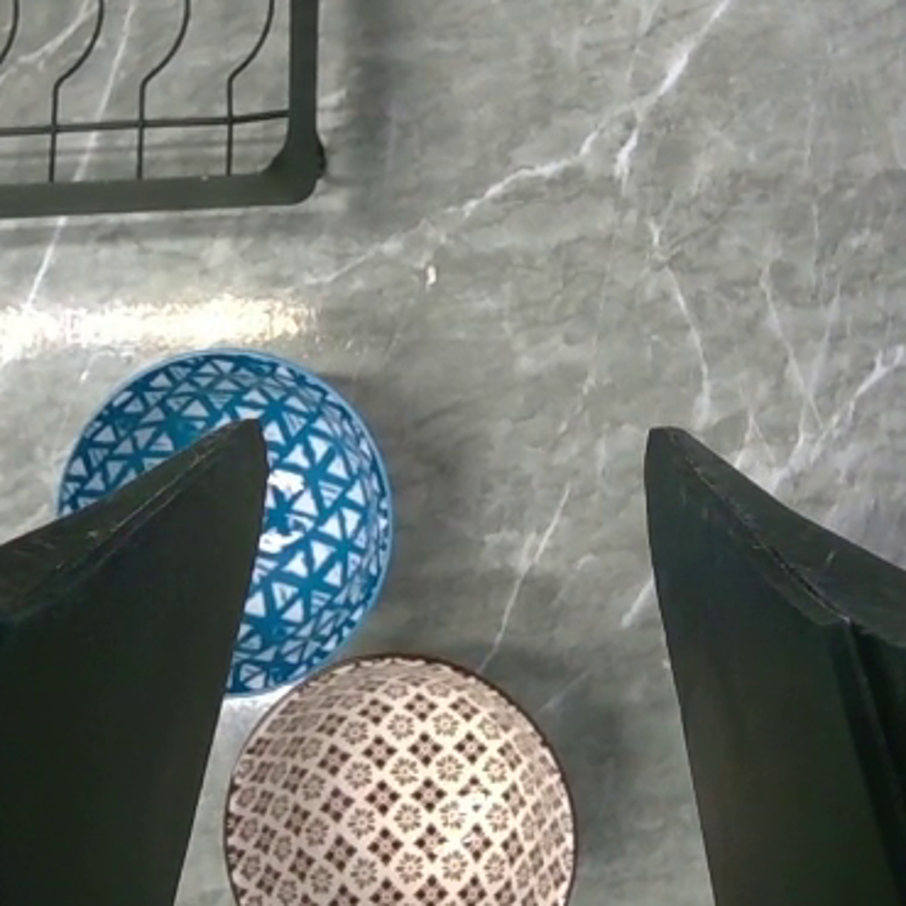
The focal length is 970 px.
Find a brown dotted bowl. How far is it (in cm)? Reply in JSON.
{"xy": [397, 792], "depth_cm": 35.8}
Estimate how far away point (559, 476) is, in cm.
37.9
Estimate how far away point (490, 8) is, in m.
0.397
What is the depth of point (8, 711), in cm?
7.1
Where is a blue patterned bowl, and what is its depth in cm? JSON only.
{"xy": [326, 542], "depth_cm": 36.7}
